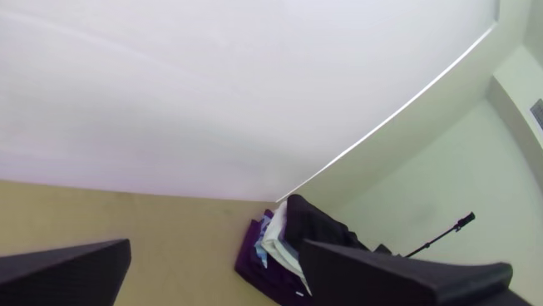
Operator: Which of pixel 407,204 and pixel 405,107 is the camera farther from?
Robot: Pixel 407,204 is the farther one.
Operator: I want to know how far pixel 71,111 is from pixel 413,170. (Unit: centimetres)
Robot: It comes to 208.7 cm.
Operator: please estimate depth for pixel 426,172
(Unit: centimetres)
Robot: About 188.7 cm from the camera.
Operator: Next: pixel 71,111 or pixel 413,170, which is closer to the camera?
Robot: Pixel 71,111 is the nearer one.
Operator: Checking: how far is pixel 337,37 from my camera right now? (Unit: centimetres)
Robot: I'd say 65.0 cm.
